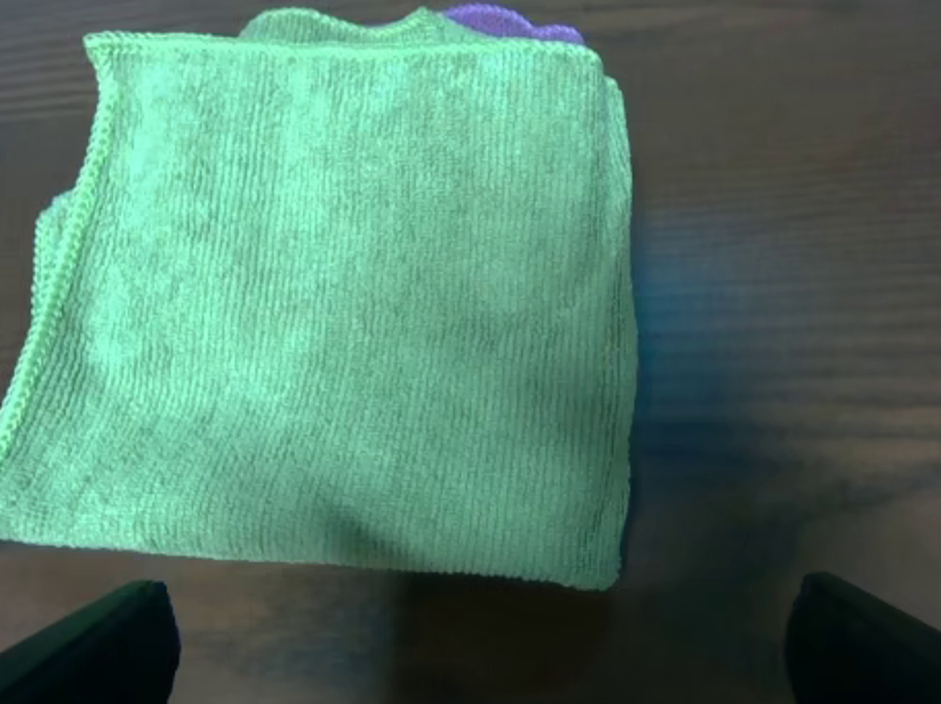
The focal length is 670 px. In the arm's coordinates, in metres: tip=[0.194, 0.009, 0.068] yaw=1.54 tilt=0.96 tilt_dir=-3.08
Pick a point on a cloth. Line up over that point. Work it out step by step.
Cloth: at (328, 367)
Spot straight below the gripper: (503, 663)
Error right in the image ≈ -0.037 m
Error up in the image ≈ 0.061 m
Image right, in the arm's axes = (cos(yaw), sin(yaw)) = (cos(1.54), sin(1.54)) = (0.031, 1.000)
Image up, in the arm's axes = (-sin(yaw), cos(yaw)) = (-1.000, 0.031)
Move = error right × image right + error up × image up = -0.037 × (0.031, 1.000) + 0.061 × (-1.000, 0.031) = (-0.062, -0.035) m
New position = tip + move = (0.194, 0.009) + (-0.062, -0.035) = (0.132, -0.026) m
Distance to move = √((-0.062)² + (-0.035)²) = 0.071 m
Lined up to begin with (within 0.02 m)? 0.071 ≥ 0.02, so no
